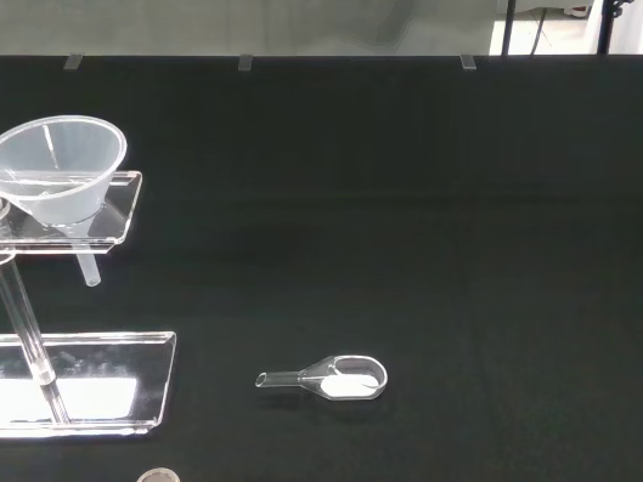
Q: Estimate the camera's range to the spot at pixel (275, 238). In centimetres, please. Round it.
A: about 75 cm
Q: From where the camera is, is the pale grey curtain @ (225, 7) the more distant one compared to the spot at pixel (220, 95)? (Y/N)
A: Y
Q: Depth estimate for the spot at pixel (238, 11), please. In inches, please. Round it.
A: about 55 in
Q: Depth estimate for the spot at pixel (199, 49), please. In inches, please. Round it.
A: about 57 in
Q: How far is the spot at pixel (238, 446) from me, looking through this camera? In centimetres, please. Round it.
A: about 57 cm
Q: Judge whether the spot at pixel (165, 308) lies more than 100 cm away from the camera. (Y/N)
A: N
